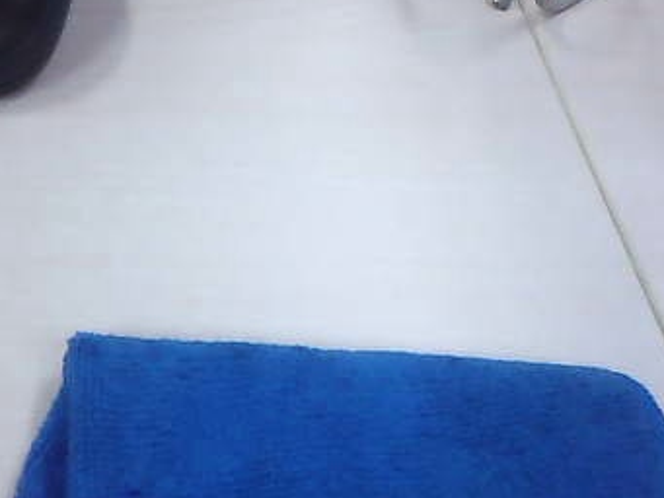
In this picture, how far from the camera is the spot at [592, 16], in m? Approx. 0.422 m.
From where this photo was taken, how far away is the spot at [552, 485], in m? Approx. 0.223 m.
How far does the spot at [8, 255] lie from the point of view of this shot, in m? Approx. 0.259 m.
